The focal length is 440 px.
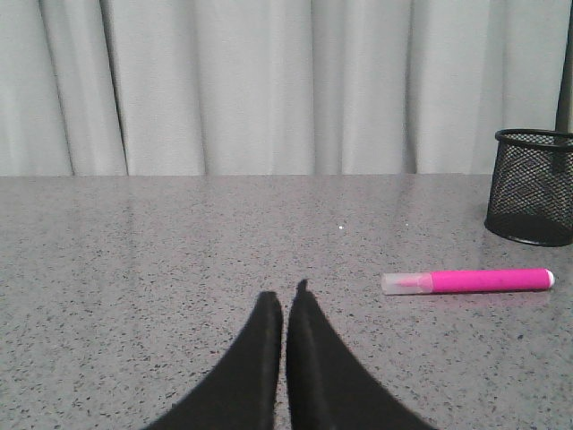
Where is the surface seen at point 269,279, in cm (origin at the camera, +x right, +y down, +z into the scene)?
(-1.4, 6.5, 35.3)

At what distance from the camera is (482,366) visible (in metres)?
0.259

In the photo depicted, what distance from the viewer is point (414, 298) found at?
0.328 metres

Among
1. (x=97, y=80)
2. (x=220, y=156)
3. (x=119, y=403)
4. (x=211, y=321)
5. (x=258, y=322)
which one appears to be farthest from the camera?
(x=220, y=156)

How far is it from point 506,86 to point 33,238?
65.3 centimetres

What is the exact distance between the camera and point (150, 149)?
23.63 inches

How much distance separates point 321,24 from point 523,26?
0.970 ft

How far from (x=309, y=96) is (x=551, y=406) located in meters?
0.457

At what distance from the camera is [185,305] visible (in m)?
0.316

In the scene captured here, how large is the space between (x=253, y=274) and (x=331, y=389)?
29.2 centimetres

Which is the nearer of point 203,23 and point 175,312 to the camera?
point 175,312

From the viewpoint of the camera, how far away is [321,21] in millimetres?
593

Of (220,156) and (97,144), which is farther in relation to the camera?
(220,156)

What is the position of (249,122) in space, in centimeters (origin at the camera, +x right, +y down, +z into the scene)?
(-5.3, -10.5, 61.8)

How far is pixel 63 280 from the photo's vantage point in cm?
35.1

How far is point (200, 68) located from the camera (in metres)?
0.602

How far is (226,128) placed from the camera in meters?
0.627

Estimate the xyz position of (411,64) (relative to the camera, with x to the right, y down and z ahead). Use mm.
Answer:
(177, -188, 630)

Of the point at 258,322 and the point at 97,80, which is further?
the point at 97,80

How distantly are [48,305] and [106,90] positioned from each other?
0.333m

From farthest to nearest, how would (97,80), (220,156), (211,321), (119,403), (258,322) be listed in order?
(220,156)
(97,80)
(211,321)
(119,403)
(258,322)

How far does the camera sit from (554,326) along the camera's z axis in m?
0.297

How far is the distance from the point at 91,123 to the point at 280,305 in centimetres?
55.4
